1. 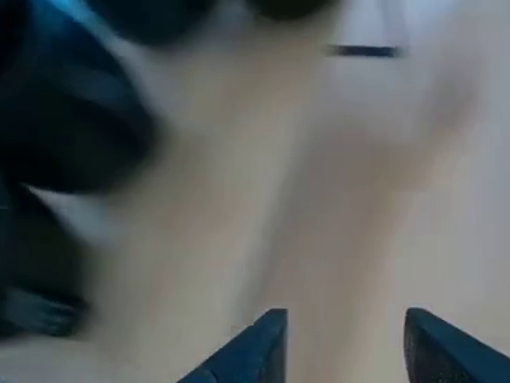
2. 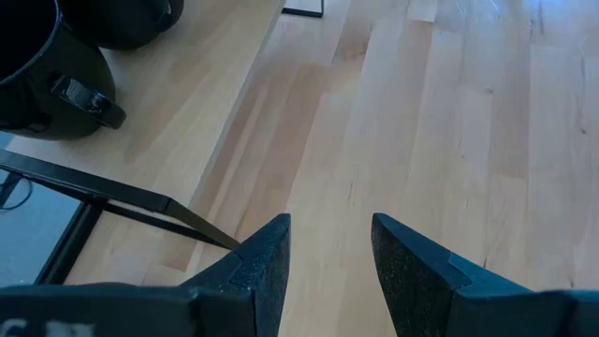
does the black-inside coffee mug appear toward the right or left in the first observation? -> left
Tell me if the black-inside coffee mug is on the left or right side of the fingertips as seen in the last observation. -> left
